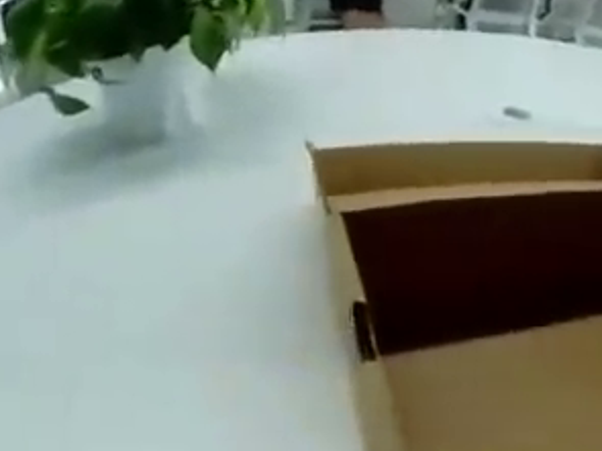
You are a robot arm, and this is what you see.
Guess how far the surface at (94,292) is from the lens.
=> 12.9 inches.
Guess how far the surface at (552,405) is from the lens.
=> 7.7 inches.
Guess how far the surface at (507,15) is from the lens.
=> 91.1 inches.
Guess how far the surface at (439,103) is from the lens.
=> 22.1 inches.
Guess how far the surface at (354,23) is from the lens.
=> 103.5 inches.
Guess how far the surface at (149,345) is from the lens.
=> 10.8 inches.
